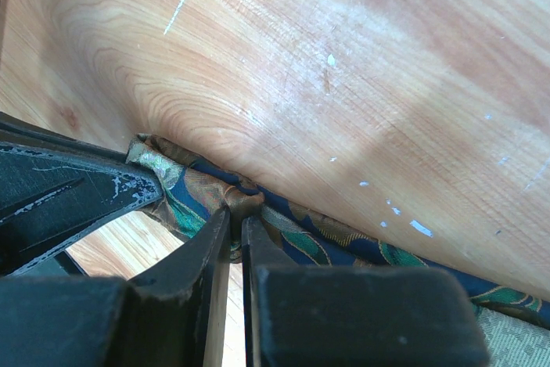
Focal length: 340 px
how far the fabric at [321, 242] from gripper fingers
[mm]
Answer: 38 mm.
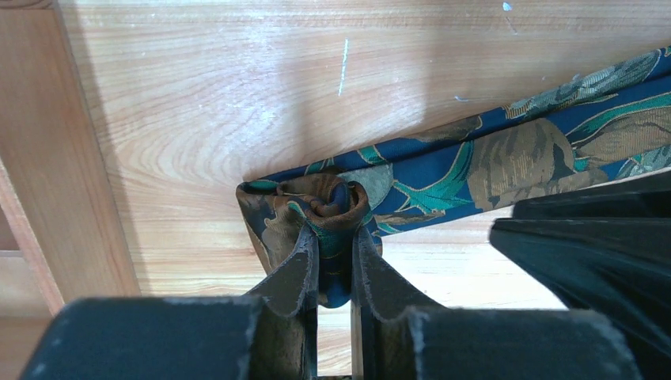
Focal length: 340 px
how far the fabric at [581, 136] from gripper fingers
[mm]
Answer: 117 mm.
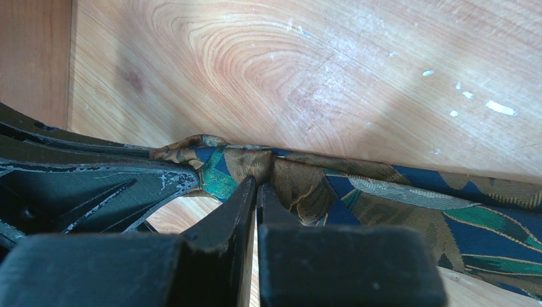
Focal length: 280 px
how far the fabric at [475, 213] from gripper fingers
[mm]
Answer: 96 mm.
